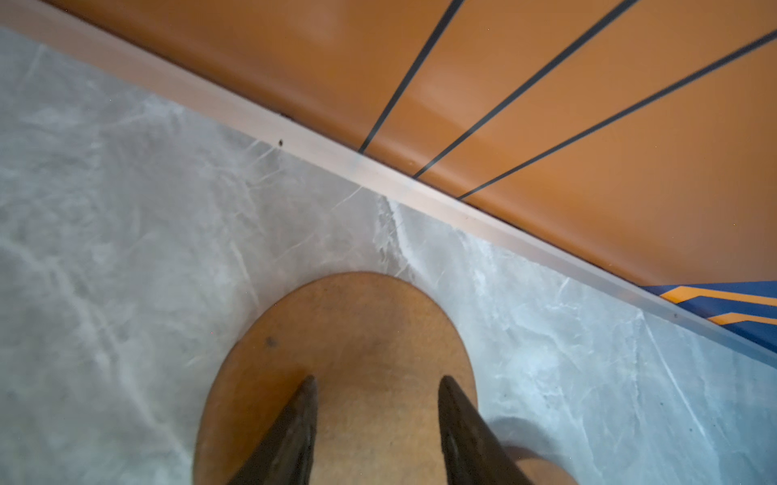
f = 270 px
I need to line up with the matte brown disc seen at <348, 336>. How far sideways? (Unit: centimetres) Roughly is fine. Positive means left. +1
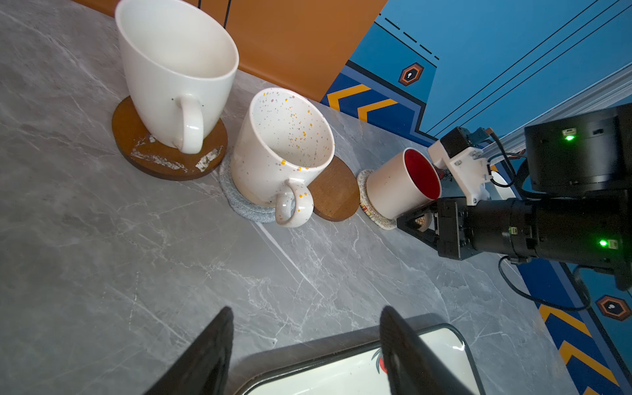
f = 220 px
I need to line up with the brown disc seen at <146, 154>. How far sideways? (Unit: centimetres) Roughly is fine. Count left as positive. +16
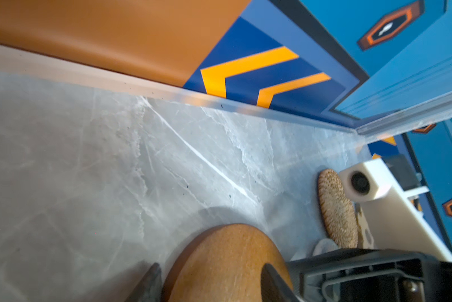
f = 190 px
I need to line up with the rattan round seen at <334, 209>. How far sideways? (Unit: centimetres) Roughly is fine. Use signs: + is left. -16
